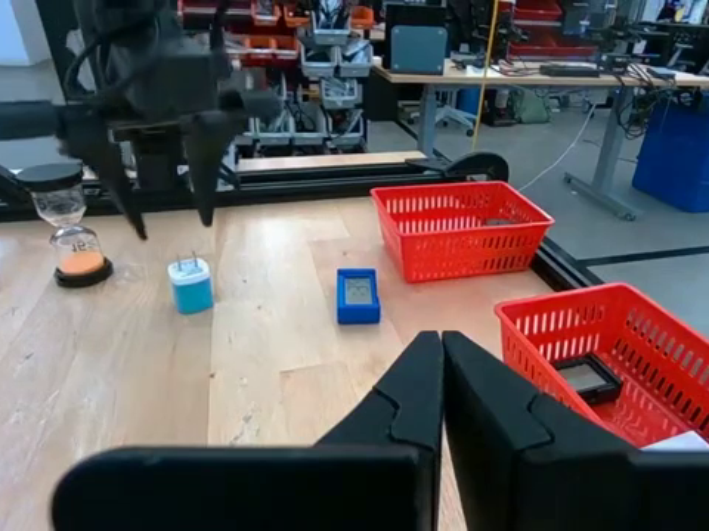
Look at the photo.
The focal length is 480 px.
<question>Determine the additional camera distance of the cube near x=191, y=283 over pixel x=313, y=387. Use cm. A rough figure will do.</question>
<answer>7 cm</answer>
<question>Determine the additional camera distance of pixel x=600, y=214 over pixel x=204, y=255. Use cm. A rough figure will do.</question>
<answer>202 cm</answer>
<question>Determine the additional camera distance of pixel x=627, y=250 over pixel x=151, y=310. Use cm. A rough figure will do.</question>
<answer>175 cm</answer>
<question>Quick one: depth of pixel x=613, y=353, in cm? A rough figure will do.</question>
<answer>34 cm</answer>
<question>Please tell me the depth of pixel x=538, y=28 as seen from the camera. Use cm. A rough figure will do.</question>
<answer>301 cm</answer>
<question>Can you measure the cube near x=191, y=283 to pixel x=613, y=353, in cm? A rough figure will do.</question>
<answer>33 cm</answer>
